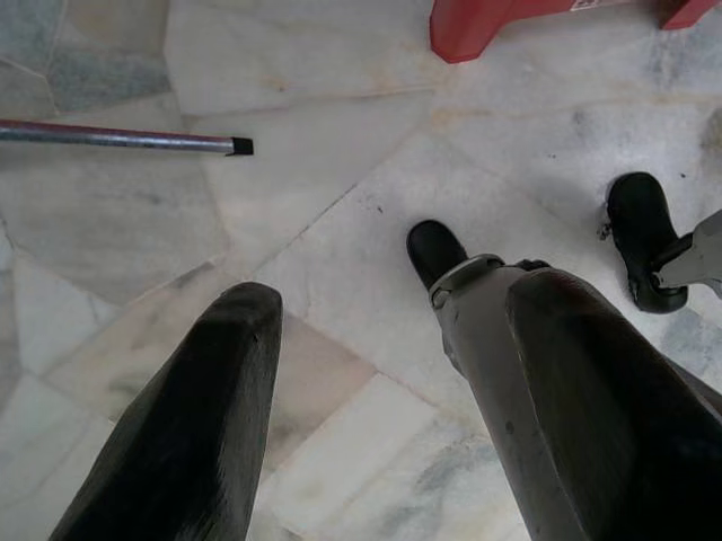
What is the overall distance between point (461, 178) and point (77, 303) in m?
0.58

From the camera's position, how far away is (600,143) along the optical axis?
0.60 metres

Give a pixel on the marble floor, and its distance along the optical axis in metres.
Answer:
[337, 227], 0.625 metres

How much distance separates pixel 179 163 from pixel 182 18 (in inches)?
7.43

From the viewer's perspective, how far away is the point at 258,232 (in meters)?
0.63

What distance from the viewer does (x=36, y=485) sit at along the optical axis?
0.71 m

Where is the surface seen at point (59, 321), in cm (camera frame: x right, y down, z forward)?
(-45.1, 7.7, 66.0)

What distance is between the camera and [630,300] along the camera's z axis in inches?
24.78

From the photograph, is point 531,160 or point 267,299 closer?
point 267,299

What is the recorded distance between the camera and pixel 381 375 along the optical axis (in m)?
0.65

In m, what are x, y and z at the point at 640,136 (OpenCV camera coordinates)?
(0.363, -0.176, 0.598)

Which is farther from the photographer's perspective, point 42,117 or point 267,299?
point 42,117

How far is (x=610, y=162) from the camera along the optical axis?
604 millimetres

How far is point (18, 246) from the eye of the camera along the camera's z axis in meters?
0.65

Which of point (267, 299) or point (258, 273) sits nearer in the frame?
point (267, 299)

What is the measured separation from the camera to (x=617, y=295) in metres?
0.63

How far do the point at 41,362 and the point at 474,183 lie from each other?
2.244 ft

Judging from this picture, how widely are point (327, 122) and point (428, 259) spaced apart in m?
0.23
